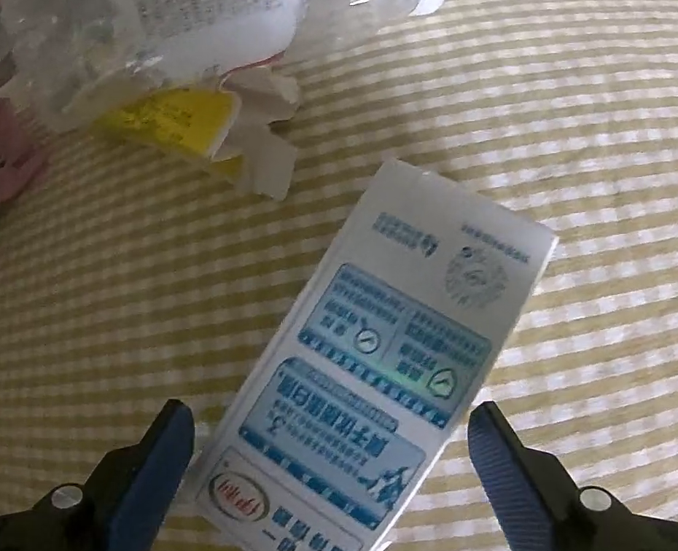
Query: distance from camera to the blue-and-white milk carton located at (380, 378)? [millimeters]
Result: 100 millimeters
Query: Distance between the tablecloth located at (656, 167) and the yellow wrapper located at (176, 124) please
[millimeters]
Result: 182 millimeters
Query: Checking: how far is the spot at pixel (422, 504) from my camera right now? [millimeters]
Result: 122 millimeters
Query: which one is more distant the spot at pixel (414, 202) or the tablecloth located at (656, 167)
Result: The tablecloth located at (656, 167)
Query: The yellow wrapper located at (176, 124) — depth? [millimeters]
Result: 157 millimeters
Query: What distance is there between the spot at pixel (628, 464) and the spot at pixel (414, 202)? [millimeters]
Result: 104 millimeters
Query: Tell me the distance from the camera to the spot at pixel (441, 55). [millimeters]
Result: 172 millimeters
